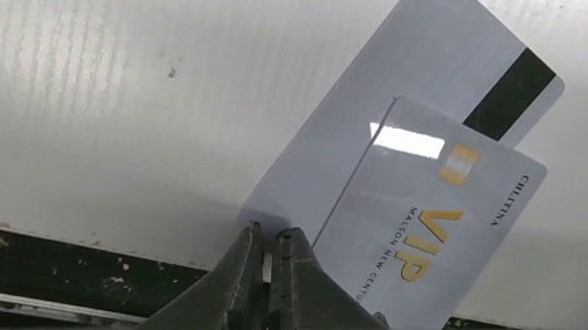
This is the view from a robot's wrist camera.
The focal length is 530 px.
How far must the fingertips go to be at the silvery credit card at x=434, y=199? 4.6 centimetres
